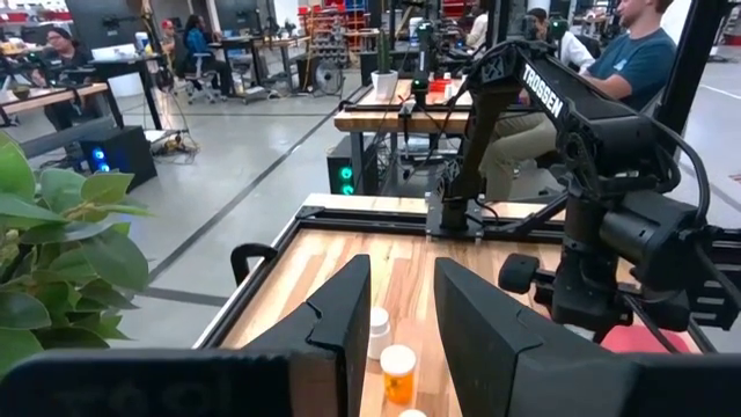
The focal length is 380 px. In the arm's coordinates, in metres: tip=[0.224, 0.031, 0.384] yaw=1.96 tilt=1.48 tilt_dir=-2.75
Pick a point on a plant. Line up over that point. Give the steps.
Plant: pixel (73, 260)
Where the gripper would land: below the image
Gap right in the image ≈ -0.167 m
Gap up in the image ≈ 0.070 m
Image right, in the arm's axes = (cos(yaw), sin(yaw)) = (cos(1.96), sin(1.96)) = (-0.379, 0.925)
Image up, in the arm's axes = (-sin(yaw), cos(yaw)) = (-0.925, -0.379)
Move = gap right * image right + gap up * image up = -0.167 * (-0.379, 0.925) + 0.070 * (-0.925, -0.379) = (-0.001, -0.181) m
Goal = tip + move = (0.224, 0.031) + (-0.001, -0.181) = (0.223, -0.150) m
Length of the move = sqrt((-0.001)^2 + (-0.181)^2) = 0.181 m
Lined up already (within 0.02 m)? 0.181 >= 0.02, so no
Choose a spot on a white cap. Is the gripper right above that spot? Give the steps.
White cap: pixel (397, 355)
Where the gripper would land: below the image
Gap right in the image ≈ 0.003 m
Gap up in the image ≈ 0.272 m
Image right, in the arm's axes = (cos(yaw), sin(yaw)) = (cos(1.96), sin(1.96)) = (-0.379, 0.925)
Image up, in the arm's axes = (-sin(yaw), cos(yaw)) = (-0.925, -0.379)
Move = gap right * image right + gap up * image up = 0.003 * (-0.379, 0.925) + 0.272 * (-0.925, -0.379) = (-0.253, -0.100) m
Goal = tip + move = (0.224, 0.031) + (-0.253, -0.100) = (-0.029, -0.069) m
Length of the move = sqrt((-0.253)^2 + (-0.100)^2) = 0.272 m
Lined up (within 0.02 m)? 0.272 >= 0.02, so no
